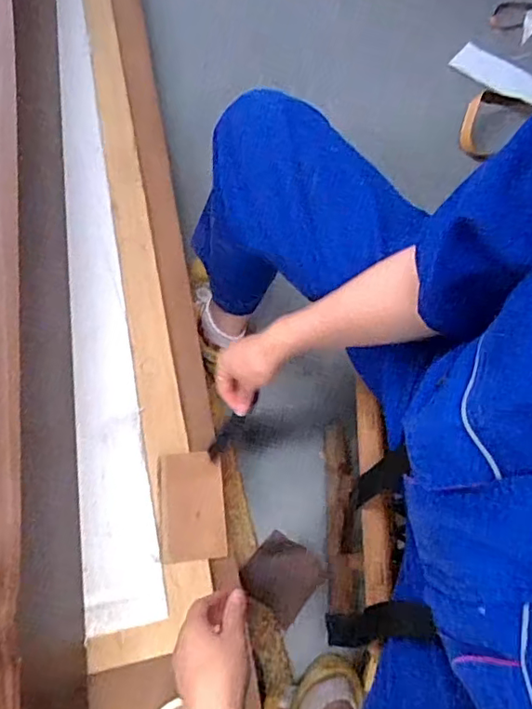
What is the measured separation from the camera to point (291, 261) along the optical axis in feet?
2.166

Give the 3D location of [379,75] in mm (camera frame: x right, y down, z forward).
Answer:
(379, -926, 1846)

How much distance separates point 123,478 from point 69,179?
478 mm

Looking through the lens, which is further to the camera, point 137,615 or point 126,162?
point 126,162

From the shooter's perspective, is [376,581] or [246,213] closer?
[376,581]

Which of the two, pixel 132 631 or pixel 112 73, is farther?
pixel 112 73

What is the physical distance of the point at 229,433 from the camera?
0.894 meters

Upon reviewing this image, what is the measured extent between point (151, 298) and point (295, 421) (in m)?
0.305

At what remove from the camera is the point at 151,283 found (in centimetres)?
81.4

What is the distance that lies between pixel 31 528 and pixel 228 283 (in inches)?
15.66

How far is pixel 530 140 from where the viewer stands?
294mm

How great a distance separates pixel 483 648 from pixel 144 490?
477 mm

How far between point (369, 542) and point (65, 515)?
374mm

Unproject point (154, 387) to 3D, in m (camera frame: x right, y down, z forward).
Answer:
(-0.148, 0.044, 0.742)

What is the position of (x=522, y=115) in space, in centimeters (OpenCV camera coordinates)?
(55.5, -51.7, 120.3)

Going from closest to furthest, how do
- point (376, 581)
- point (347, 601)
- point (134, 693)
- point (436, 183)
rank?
point (376, 581) < point (134, 693) < point (347, 601) < point (436, 183)

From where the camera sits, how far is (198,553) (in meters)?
0.666

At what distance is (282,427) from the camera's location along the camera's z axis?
0.907 meters

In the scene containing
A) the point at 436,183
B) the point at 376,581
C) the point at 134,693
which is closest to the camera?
the point at 376,581

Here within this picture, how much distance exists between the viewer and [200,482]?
2.274 ft

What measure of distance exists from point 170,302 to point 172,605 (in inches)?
15.94

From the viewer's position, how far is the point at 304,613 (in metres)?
0.824

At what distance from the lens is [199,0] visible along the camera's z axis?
5.558 feet
